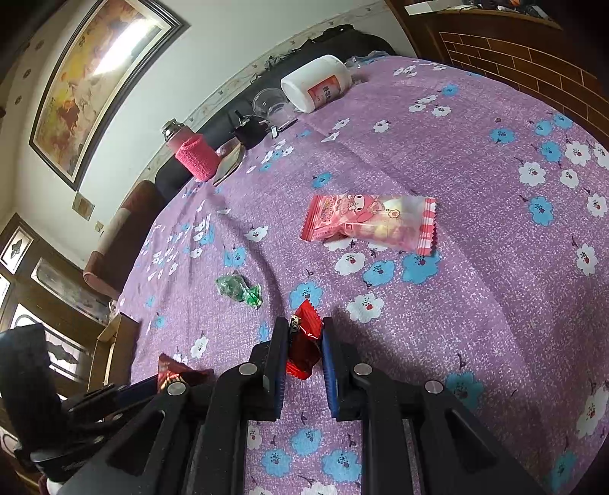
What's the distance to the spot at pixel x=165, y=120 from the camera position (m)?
1.273 metres from the camera.
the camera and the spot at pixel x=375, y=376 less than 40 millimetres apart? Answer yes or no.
no
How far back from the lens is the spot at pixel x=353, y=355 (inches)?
The depth is 3.5 inches.
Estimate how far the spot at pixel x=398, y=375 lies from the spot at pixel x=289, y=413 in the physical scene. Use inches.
That's roughly 2.6 inches.
